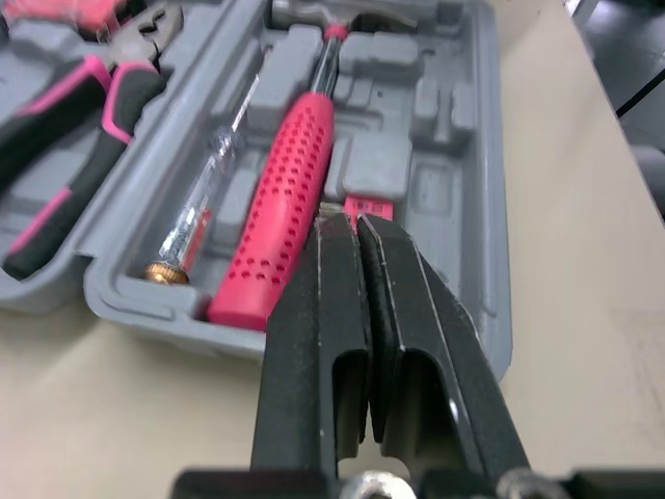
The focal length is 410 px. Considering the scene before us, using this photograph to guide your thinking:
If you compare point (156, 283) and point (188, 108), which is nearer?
point (156, 283)

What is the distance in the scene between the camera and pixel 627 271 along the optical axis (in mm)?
131

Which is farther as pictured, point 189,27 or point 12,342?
point 189,27

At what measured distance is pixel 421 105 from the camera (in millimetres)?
162

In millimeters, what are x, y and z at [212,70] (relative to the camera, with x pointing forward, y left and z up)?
(172, 51, 76)

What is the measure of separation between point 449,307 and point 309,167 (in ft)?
0.285

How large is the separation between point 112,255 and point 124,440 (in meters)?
0.051

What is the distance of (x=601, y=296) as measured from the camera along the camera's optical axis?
12.5 cm

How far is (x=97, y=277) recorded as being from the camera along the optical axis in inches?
4.46

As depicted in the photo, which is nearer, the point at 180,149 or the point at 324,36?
the point at 180,149

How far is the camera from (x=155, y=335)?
107 millimetres

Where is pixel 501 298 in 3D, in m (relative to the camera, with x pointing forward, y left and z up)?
(0.112, -0.047, -0.014)

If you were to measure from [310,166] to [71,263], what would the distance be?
3.14 inches

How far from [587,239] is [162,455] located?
0.478ft

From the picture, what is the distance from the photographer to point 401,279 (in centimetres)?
6.6

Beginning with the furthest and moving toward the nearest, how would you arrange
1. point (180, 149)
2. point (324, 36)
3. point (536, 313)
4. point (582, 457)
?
1. point (324, 36)
2. point (180, 149)
3. point (536, 313)
4. point (582, 457)

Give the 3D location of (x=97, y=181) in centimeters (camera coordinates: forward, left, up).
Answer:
(14.3, 8.4, 2.4)

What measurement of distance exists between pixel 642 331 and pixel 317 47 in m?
0.169

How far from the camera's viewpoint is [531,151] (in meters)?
0.163

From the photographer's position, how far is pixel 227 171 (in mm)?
148

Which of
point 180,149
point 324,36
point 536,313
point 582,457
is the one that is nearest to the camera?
point 582,457

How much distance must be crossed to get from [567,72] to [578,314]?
0.135 metres

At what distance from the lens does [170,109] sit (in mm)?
161
